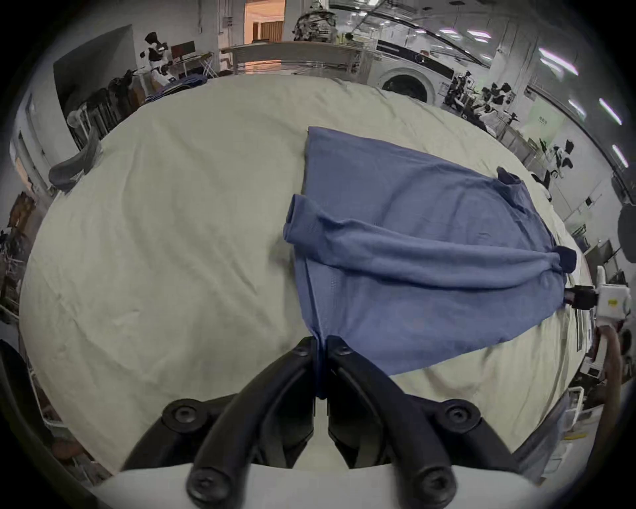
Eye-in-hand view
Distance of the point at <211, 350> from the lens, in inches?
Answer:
4.5 inches.
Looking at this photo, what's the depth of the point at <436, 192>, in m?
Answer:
0.225 metres.
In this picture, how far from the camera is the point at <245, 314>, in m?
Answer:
0.131 metres.
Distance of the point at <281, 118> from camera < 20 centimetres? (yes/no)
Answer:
No.
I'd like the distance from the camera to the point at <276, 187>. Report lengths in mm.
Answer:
187 millimetres.
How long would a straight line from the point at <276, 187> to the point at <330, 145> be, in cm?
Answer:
10.8 centimetres.
